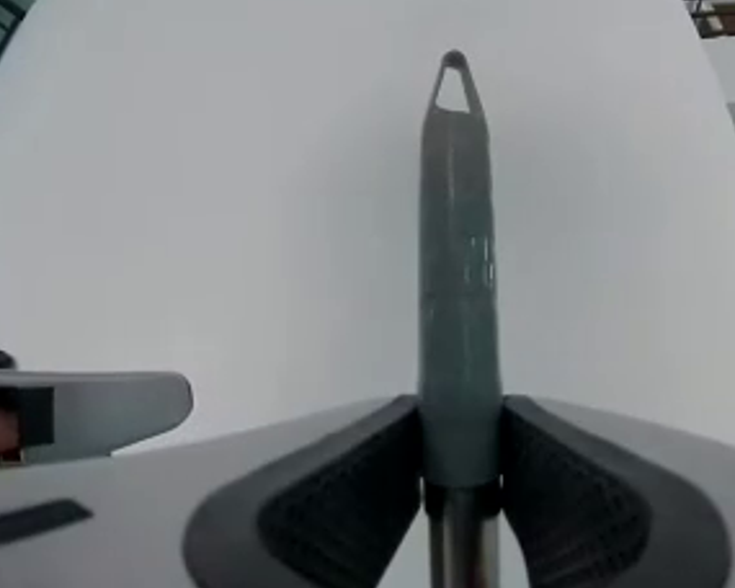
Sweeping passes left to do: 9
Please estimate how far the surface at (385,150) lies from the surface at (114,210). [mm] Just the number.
582
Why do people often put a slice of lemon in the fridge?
People often do it to help freshen the smell inside.
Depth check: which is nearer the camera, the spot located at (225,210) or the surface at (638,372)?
surface at (638,372)
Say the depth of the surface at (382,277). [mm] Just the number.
422
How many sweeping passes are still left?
There are 9 sweeping passes left.
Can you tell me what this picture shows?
A gripper with dark textured pads holds a long grey-green handle with a loop at its end, against a plain pale surface.
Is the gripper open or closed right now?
Closed around an object
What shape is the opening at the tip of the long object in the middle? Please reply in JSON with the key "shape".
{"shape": "roughly triangular"}
